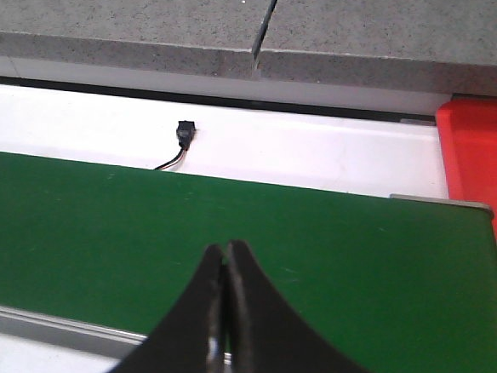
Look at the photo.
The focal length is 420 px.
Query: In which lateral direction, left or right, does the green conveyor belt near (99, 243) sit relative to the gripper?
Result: The green conveyor belt near (99, 243)? left.
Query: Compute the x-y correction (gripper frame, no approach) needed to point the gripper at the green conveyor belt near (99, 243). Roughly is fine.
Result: Go 11 centimetres left and 11 centimetres down.
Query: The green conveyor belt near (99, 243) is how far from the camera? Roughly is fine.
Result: 35 centimetres or so.
